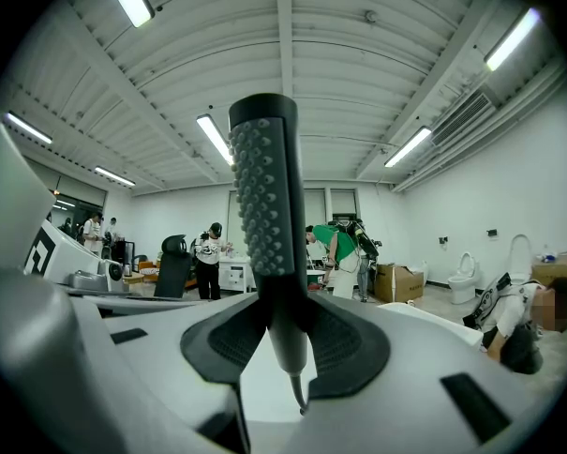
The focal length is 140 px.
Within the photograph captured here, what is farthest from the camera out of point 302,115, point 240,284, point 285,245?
point 240,284

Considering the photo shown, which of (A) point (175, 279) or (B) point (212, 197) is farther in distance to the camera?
(B) point (212, 197)

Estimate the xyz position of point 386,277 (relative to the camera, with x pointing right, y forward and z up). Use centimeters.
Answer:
(186.3, 214.9, -91.9)

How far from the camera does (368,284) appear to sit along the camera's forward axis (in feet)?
8.907

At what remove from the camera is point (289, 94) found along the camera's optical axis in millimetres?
1285

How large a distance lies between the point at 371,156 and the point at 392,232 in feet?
6.945

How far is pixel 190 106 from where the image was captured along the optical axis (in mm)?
1437

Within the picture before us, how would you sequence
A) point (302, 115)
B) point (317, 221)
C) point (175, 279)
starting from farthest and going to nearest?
point (317, 221)
point (302, 115)
point (175, 279)

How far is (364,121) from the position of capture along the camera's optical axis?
175.6 cm

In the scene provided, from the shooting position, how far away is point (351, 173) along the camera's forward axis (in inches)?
133.66

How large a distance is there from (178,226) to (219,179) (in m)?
1.914

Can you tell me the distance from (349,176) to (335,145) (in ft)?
3.970

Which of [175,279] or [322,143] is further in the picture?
[322,143]

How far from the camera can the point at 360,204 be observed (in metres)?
3.470

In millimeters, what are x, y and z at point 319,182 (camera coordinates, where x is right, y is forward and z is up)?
(968, 3686, 1215)

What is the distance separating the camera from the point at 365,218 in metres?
3.408

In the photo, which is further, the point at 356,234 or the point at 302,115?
the point at 302,115

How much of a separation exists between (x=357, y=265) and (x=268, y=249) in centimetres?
165.7

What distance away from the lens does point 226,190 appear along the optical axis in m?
3.802

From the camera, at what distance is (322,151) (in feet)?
8.702

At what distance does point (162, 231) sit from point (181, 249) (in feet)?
13.428

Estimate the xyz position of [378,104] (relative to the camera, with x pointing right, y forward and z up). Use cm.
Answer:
(133.3, 138.3, 173.5)

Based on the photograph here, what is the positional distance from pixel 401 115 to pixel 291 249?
2.790 metres
